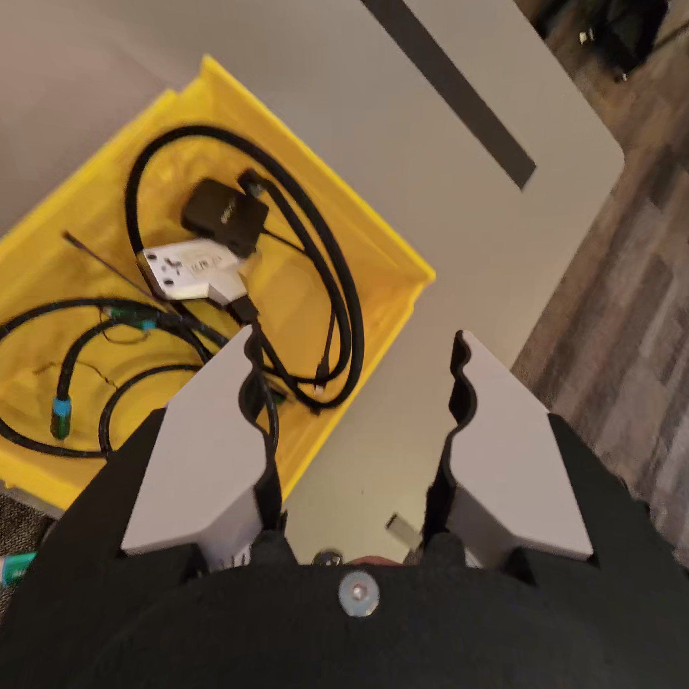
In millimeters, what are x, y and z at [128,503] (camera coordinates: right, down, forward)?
(-41, 31, 66)

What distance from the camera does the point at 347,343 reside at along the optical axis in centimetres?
22.5

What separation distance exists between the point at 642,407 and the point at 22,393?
206.0 cm

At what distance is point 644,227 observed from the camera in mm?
1563

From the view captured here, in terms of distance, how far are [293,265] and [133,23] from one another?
9.49 inches

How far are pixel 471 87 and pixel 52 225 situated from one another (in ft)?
1.518

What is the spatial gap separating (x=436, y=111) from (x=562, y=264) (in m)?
0.253

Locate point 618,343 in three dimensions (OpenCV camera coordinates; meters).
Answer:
(1.233, -0.001, 1.467)

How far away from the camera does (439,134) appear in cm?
40.7

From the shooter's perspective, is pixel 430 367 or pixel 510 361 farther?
pixel 510 361

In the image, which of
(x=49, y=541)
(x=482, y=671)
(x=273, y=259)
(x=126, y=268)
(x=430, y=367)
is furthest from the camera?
(x=430, y=367)

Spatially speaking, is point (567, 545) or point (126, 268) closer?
point (567, 545)

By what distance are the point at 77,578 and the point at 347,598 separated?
44 millimetres

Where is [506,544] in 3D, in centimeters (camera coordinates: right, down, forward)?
(3.0, 3.7, 5.9)

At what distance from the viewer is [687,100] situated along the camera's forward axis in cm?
172.0

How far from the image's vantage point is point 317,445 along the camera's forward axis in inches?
9.27

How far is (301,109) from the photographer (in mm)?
357

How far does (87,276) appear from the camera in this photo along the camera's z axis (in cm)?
25.8

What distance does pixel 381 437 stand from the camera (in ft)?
1.174

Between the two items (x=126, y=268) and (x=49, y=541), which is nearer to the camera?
(x=49, y=541)

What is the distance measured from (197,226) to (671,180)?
2322mm

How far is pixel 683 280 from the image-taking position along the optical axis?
1635mm

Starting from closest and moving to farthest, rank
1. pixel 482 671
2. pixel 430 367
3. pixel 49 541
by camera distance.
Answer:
pixel 482 671, pixel 49 541, pixel 430 367
